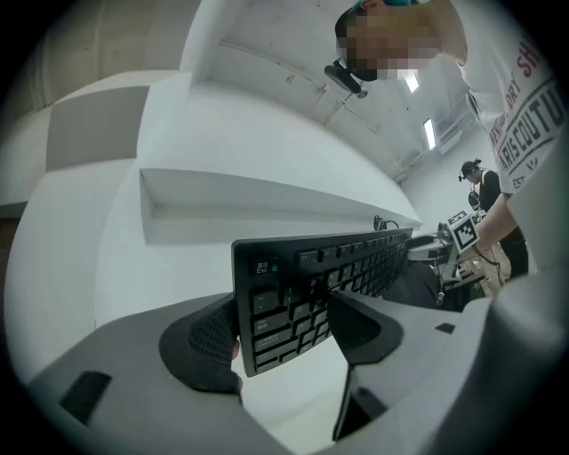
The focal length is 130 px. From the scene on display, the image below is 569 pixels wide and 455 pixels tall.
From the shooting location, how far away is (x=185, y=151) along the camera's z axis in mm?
299

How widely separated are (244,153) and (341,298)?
0.48 metres

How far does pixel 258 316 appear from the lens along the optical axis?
6.9 cm

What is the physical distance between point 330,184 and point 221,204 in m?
0.49

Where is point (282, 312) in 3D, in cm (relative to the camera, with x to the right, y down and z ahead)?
(-0.2, 5.4, 7.5)

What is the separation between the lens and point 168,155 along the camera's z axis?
10.51 inches

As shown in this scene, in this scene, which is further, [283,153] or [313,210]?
[313,210]

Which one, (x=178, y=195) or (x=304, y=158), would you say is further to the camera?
(x=304, y=158)

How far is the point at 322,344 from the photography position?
377 millimetres

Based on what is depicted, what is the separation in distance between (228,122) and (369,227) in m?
1.17

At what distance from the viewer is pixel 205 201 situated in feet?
1.37

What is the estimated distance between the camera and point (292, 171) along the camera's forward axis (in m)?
0.49

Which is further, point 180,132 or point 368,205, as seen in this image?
point 368,205

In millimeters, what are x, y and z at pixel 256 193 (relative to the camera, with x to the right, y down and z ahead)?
(-100, -117, 455)

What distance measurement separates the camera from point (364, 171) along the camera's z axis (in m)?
1.17

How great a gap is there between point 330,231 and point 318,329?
2.139 feet

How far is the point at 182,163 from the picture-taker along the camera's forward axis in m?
0.28
